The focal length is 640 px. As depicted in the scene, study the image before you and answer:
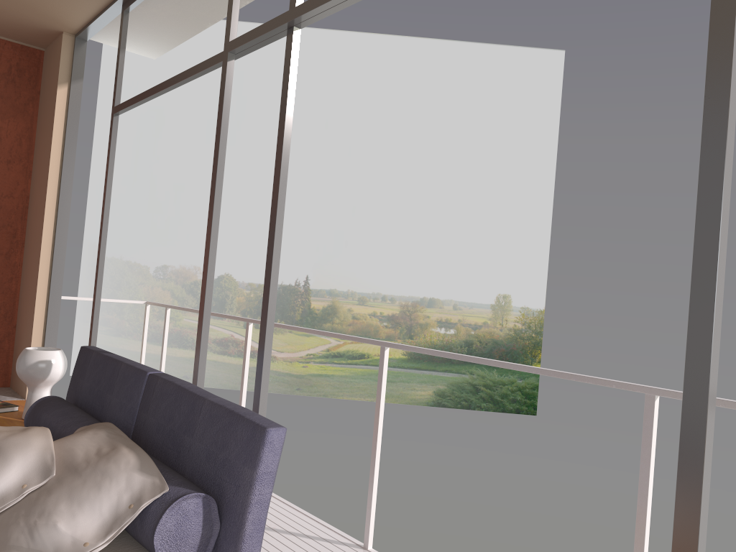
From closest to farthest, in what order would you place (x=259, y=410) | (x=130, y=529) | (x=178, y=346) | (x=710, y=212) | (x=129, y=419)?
(x=710, y=212)
(x=130, y=529)
(x=129, y=419)
(x=259, y=410)
(x=178, y=346)

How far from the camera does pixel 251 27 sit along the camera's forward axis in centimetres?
2213

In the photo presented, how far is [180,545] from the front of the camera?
1.63 meters

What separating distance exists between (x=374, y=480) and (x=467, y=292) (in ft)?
62.8

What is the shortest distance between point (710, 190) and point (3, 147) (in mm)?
5527

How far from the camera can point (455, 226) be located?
72.1 feet

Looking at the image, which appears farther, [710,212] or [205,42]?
[205,42]

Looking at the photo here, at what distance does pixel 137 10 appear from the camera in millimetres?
4491

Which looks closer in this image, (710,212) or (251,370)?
(710,212)

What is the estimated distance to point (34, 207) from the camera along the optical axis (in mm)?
5250

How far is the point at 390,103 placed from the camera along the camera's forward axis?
870 inches

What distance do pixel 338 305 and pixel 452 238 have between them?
179 inches

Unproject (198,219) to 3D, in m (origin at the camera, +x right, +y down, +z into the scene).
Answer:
(-5.85, -1.94, 21.92)

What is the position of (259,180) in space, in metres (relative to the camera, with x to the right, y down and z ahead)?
(-3.76, -3.31, 21.98)

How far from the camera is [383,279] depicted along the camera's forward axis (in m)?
21.9

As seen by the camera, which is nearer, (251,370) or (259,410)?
(259,410)

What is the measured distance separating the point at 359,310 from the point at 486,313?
4348mm

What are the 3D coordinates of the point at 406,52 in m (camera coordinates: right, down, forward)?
(1.34, -7.78, 22.14)

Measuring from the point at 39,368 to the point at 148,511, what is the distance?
168cm

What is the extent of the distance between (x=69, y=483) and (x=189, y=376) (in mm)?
20898

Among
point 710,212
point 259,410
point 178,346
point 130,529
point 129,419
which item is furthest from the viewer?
point 178,346

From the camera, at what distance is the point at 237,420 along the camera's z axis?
178cm

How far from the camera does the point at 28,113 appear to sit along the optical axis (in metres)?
5.38
